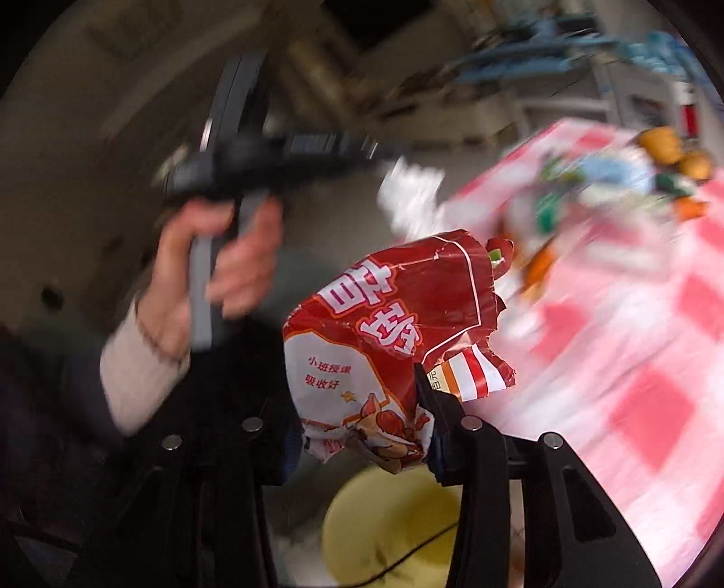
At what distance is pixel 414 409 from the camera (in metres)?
0.107

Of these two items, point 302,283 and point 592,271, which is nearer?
point 592,271

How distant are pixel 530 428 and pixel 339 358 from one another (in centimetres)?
11.7

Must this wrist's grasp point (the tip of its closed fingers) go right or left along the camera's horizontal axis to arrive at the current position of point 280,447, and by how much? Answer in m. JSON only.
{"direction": "left", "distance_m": 0.026}

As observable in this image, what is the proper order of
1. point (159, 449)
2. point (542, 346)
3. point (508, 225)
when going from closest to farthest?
1. point (159, 449)
2. point (542, 346)
3. point (508, 225)

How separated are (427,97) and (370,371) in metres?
1.844

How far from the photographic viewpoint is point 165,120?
221.1 centimetres

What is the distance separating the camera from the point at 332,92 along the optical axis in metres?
3.002

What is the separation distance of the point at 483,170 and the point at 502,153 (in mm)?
197

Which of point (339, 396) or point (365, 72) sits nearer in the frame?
point (339, 396)

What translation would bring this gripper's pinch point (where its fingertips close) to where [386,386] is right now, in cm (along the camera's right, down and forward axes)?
(0.9, -0.2, -1.9)

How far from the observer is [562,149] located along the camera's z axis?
0.274 metres

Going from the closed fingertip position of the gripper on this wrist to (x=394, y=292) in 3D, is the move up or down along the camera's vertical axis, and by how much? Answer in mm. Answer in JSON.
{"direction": "up", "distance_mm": 41}

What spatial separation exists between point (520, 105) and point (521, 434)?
159.6cm

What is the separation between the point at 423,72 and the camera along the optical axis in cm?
131.8

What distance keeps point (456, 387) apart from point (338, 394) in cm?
5.8

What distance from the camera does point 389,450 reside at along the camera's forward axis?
0.333ft

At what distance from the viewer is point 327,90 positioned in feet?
9.848

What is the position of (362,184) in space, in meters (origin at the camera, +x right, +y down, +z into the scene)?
(0.000, -0.889, 1.945)

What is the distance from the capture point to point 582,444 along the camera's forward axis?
0.330 feet

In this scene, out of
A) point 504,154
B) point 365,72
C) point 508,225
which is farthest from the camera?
point 365,72

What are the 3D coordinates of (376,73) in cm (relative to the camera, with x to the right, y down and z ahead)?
(13.4, -213.9, 192.4)

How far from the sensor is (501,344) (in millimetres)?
174

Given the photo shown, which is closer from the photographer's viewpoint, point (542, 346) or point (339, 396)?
point (339, 396)

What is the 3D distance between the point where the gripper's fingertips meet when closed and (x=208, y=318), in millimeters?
127

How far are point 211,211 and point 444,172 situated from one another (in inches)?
57.84

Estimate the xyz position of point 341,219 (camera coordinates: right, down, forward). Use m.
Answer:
(-0.125, -0.516, 1.657)
